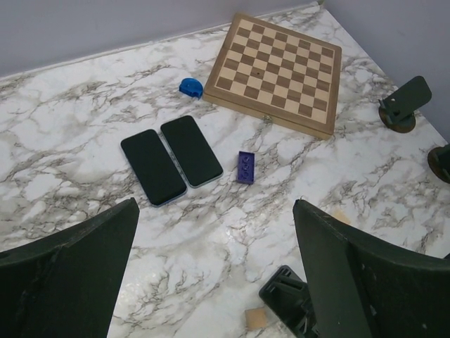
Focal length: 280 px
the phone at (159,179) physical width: 68 millimetres
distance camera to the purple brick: 533 millimetres
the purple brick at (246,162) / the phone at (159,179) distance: 165 millimetres
